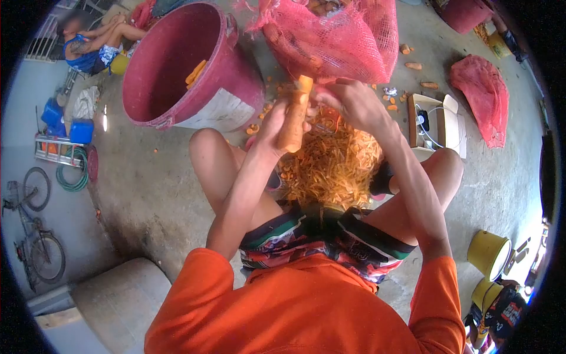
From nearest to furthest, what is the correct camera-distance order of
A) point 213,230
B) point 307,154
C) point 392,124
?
point 392,124, point 213,230, point 307,154

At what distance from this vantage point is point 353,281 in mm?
342

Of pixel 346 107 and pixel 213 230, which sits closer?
pixel 346 107

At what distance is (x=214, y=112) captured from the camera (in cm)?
52.9

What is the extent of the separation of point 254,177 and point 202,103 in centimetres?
27.5

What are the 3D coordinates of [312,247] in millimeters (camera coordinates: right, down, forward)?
(85, 167, 405)

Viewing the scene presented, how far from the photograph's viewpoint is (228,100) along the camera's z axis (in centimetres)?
53.0

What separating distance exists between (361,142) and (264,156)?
483mm

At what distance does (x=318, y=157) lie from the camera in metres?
0.761

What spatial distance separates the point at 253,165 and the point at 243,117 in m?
0.475

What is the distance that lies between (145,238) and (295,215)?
52.03 inches

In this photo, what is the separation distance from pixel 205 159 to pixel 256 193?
5.44 inches

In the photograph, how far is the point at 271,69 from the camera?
3.041 ft

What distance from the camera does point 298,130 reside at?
0.300 metres

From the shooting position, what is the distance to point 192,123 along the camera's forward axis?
52.7 centimetres

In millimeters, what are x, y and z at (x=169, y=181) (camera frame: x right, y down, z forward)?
(-675, 24, 1008)

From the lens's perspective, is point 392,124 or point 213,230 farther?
point 213,230

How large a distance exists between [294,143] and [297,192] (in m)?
0.557

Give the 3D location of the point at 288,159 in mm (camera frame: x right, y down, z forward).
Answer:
(56, -84, 831)

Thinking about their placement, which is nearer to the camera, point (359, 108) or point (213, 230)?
point (359, 108)

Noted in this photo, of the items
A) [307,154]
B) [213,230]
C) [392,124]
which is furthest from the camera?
[307,154]

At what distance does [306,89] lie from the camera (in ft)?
0.960

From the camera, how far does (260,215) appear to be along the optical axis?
0.419 meters
